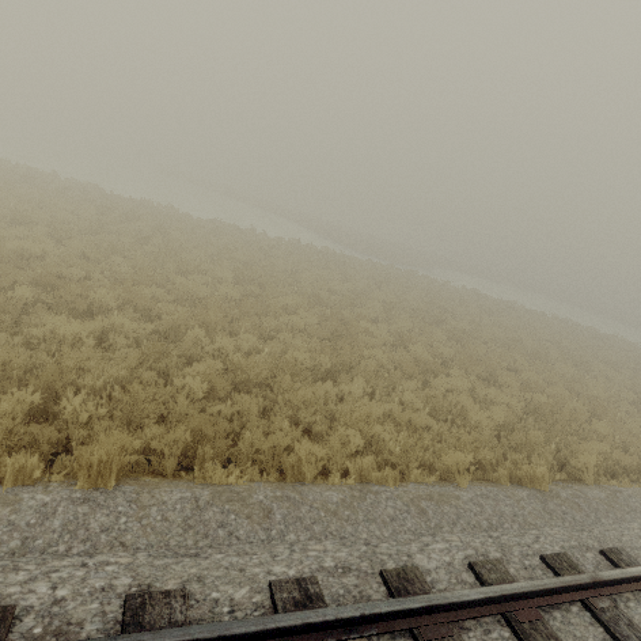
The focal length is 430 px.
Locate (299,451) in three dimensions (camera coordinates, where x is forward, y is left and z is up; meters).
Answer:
(6.07, 0.26, -1.74)

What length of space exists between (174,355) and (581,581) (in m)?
6.51

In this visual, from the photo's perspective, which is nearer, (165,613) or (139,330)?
(165,613)

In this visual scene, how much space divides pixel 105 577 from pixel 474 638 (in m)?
3.05

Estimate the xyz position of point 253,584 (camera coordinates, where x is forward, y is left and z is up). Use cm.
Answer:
(381, 53, -214)

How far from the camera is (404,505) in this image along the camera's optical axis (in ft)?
18.3

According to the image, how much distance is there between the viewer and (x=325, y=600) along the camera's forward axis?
12.4 feet

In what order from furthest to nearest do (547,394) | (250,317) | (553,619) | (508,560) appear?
(547,394) → (250,317) → (508,560) → (553,619)

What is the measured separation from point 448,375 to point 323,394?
5086 mm

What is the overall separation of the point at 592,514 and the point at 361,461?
3666 mm

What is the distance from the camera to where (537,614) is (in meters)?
4.24

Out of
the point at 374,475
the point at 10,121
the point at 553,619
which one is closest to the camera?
the point at 553,619

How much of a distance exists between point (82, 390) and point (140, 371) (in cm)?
95

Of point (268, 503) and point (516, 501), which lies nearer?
point (268, 503)

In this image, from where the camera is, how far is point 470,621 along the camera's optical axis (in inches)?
160

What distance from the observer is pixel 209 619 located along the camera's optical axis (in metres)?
3.45

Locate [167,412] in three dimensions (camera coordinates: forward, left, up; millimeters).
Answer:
(6798, 2260, -1339)

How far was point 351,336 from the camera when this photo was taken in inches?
490

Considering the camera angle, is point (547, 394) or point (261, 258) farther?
point (261, 258)

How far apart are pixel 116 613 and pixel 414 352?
9948 mm

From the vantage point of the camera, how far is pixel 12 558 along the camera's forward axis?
3.64 metres

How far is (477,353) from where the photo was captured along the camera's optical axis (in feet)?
48.5
